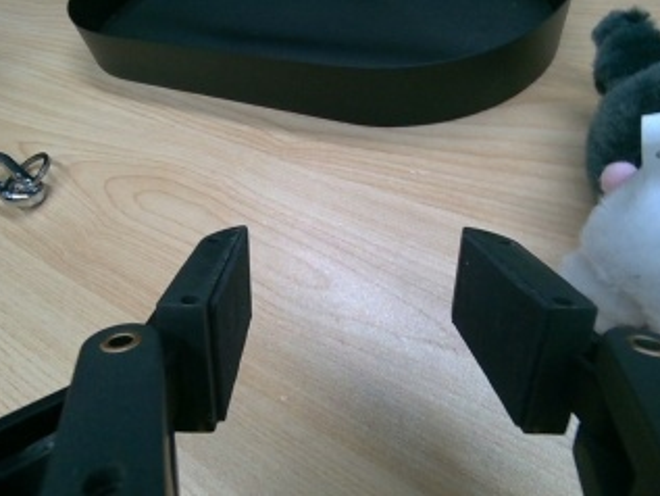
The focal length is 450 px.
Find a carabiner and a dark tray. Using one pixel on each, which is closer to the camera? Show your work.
Carabiner: at (19, 190), depth ≈ 20.6 cm
Dark tray: at (321, 42), depth ≈ 24.9 cm
Comparison: 20.6 < 24.9
Answer: carabiner
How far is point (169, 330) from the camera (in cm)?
7.0
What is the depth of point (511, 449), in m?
0.117
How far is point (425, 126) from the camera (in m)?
0.198
